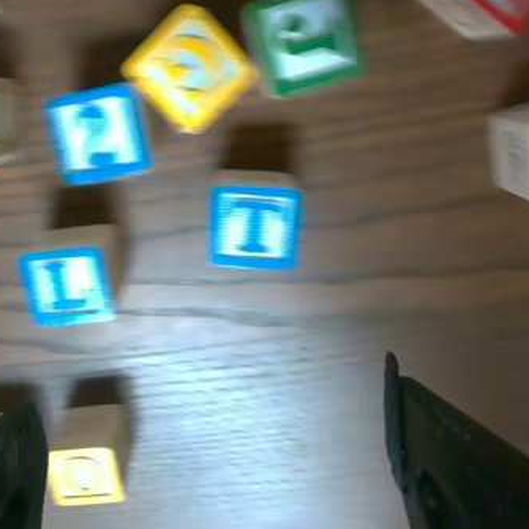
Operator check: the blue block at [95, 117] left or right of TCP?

It's left for the blue block at [95, 117].

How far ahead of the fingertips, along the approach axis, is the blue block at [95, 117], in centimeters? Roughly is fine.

About 10 cm.

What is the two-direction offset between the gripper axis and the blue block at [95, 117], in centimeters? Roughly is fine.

The gripper should go 4 cm to the left and 4 cm up.

